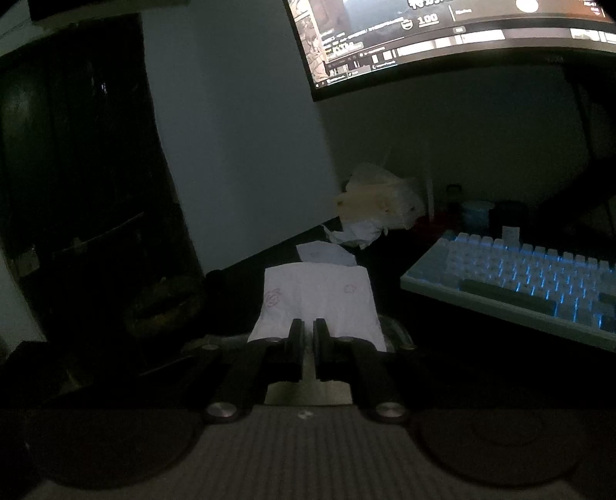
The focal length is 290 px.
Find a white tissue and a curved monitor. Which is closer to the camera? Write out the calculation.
White tissue: pixel (323, 252), depth ≈ 47.2 cm
Curved monitor: pixel (354, 44), depth ≈ 31.8 cm
Depths: 31.8 < 47.2
Closer to the camera: curved monitor
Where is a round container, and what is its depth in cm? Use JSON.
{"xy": [476, 212], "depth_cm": 44.1}
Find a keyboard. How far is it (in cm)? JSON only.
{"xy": [465, 266], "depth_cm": 33.7}
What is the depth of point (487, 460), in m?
0.031
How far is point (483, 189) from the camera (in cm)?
52.8
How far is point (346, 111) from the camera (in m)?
0.750
